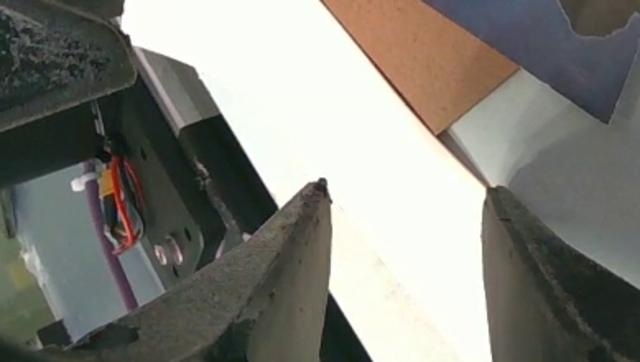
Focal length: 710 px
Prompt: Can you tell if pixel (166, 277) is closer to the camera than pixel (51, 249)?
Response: Yes.

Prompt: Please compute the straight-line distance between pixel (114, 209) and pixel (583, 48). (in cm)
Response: 29.2

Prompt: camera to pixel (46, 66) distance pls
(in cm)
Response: 14.2

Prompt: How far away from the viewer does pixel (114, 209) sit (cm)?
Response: 36.5

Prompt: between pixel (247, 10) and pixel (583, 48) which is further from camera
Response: pixel (247, 10)

